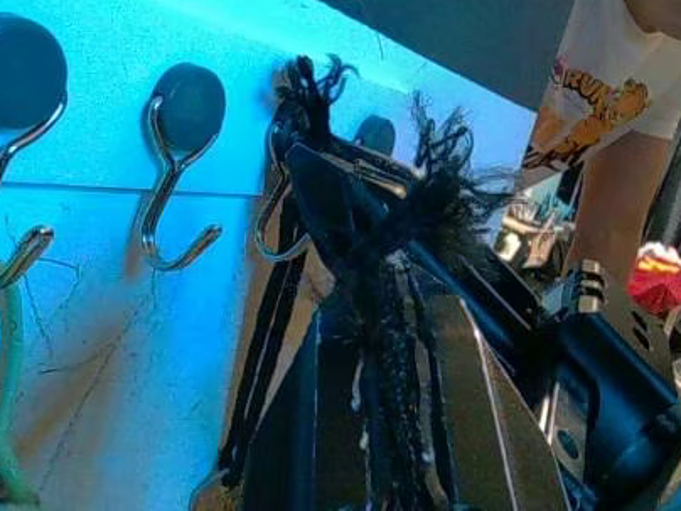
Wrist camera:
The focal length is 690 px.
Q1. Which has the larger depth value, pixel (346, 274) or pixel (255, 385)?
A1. pixel (255, 385)

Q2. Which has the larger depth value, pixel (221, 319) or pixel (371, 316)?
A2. pixel (221, 319)

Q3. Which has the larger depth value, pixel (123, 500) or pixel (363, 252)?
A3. pixel (123, 500)

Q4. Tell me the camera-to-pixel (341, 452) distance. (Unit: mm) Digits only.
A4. 73

